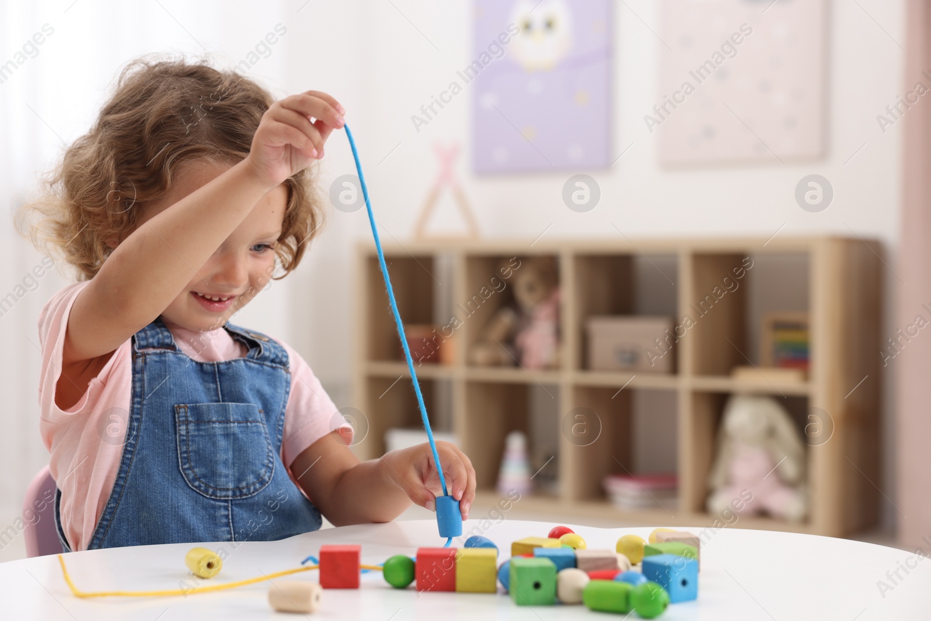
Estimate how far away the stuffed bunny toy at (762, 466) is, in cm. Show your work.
Endpoints: (753, 396), (753, 515)
Actual size ~ 25.7 cm
Apparent size = 515 - 396 = 119 px
Focal length ~ 2130 px
Depth = focal length * actual size / apparent size = 2130 * 25.7 / 119 = 460.0 cm
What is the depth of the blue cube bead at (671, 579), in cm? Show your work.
Endpoints: (642, 571), (698, 571)
Actual size ~ 5.8 cm
Apparent size = 698 - 642 = 56 px
Depth = focal length * actual size / apparent size = 2130 * 5.8 / 56 = 220.6 cm
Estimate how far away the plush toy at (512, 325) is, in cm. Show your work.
Endpoints: (513, 257), (513, 364)
Actual size ~ 25.0 cm
Apparent size = 364 - 257 = 107 px
Depth = focal length * actual size / apparent size = 2130 * 25.0 / 107 = 497.7 cm
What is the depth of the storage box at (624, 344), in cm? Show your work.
Endpoints: (586, 342), (673, 343)
Actual size ~ 19.4 cm
Apparent size = sqrt((673 - 586)**2 + (343 - 342)**2) = 87 px
Depth = focal length * actual size / apparent size = 2130 * 19.4 / 87 = 475.0 cm
